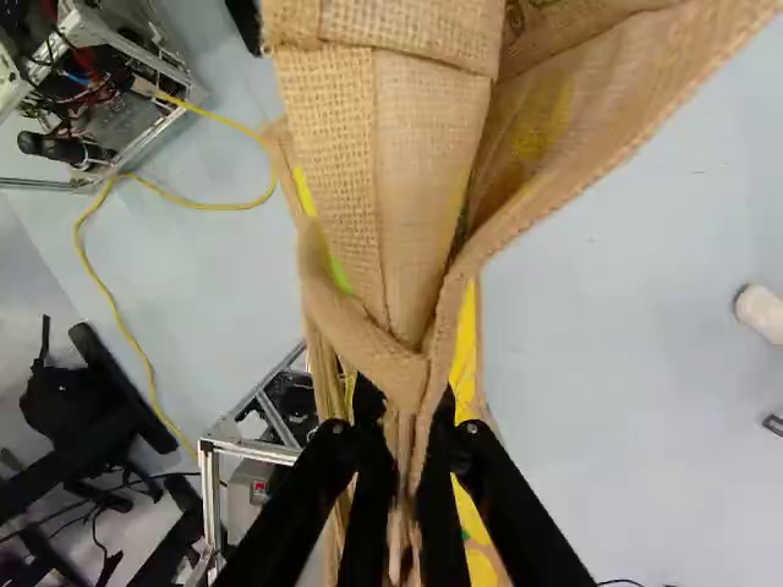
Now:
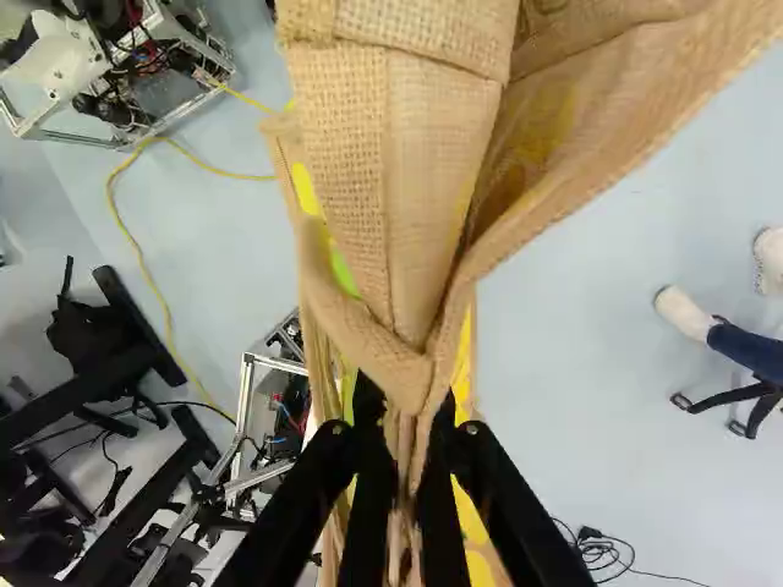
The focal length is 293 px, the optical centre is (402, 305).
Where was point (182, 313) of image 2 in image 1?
[167, 369]
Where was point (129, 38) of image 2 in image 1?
[45, 49]
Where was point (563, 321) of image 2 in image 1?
[621, 341]
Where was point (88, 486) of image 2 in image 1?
[88, 564]
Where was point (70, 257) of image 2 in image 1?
[46, 316]
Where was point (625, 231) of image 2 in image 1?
[688, 223]
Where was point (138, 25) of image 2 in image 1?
[54, 30]
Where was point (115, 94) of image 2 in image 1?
[67, 130]
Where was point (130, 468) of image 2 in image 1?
[120, 554]
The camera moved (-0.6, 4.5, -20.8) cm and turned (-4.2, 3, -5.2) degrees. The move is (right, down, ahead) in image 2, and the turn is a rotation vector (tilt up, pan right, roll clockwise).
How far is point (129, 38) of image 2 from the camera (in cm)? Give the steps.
Same point in image 1: (45, 49)
Lens distortion: too large to triangulate
Depth by eye ≈ 60.7 cm
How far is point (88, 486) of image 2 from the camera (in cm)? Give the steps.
Same point in image 1: (88, 564)
Lens distortion: too large to triangulate
Depth by eye ≈ 166.1 cm
